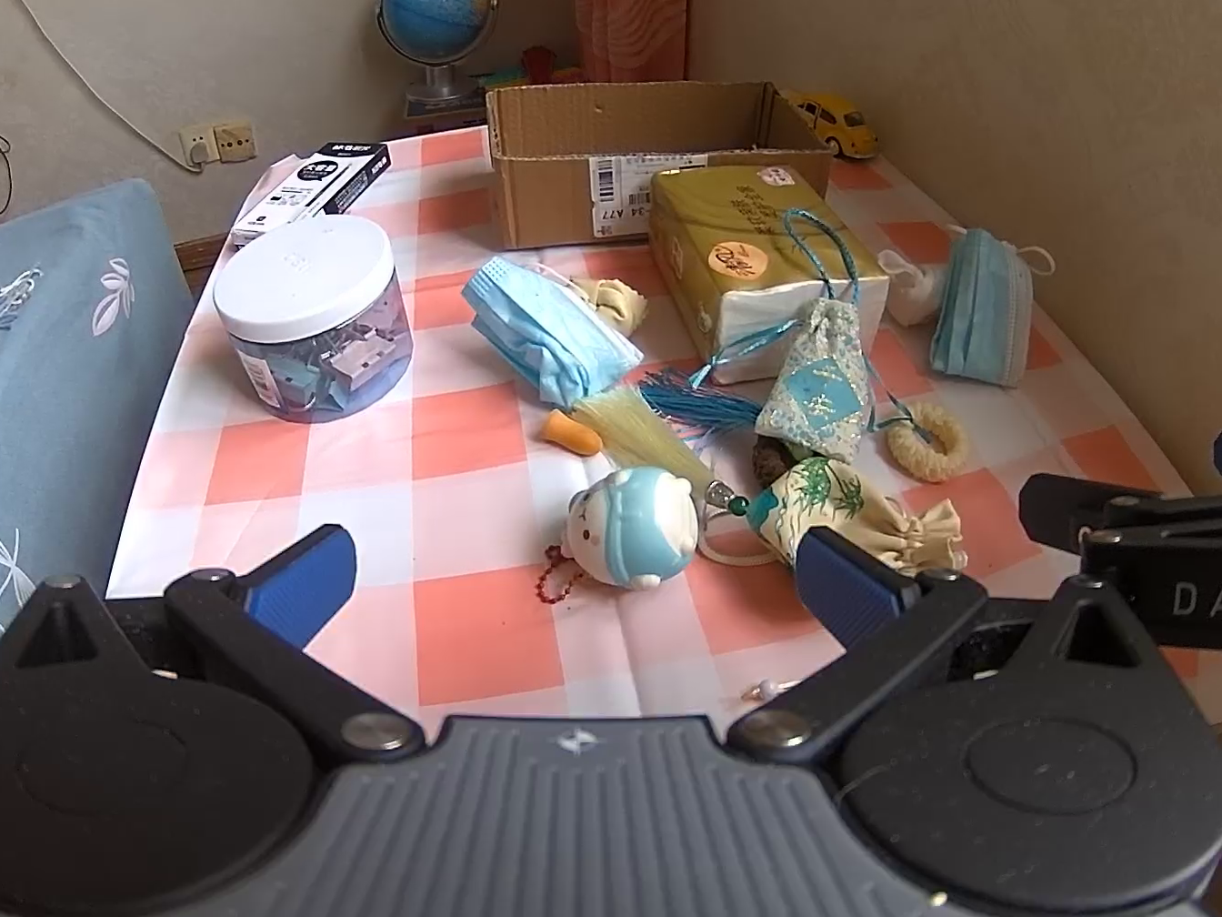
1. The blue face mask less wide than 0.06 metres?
Yes.
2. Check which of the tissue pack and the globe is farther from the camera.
I think the globe.
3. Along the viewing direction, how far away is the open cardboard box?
About 0.405 metres.
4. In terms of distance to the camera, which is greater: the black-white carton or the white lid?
the black-white carton
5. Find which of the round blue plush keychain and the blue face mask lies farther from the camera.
The blue face mask.
